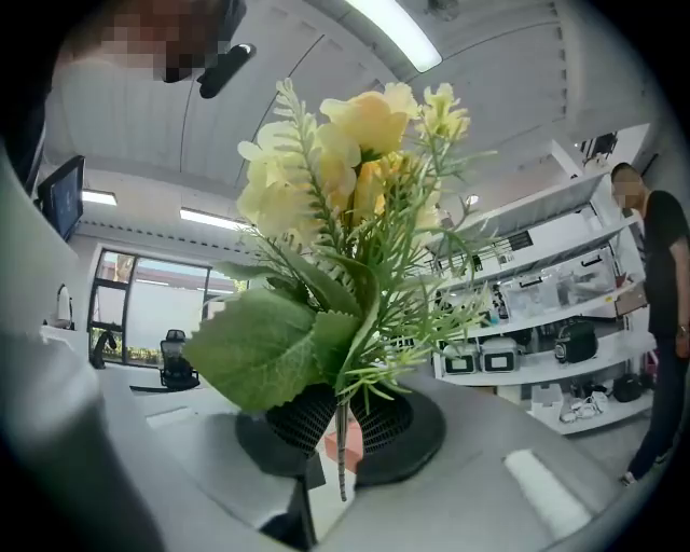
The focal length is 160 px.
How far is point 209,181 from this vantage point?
4.709 ft

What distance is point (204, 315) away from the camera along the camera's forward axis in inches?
104.38

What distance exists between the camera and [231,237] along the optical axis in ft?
8.607

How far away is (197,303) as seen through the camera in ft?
8.556

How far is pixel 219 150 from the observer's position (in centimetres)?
114.6

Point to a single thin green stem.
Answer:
(342, 458)

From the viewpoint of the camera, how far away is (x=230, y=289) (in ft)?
10.452

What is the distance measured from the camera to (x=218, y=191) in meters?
1.586

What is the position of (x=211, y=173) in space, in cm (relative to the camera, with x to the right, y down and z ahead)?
(-152.4, -124.2, 135.0)

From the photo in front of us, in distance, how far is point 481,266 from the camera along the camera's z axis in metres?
1.260
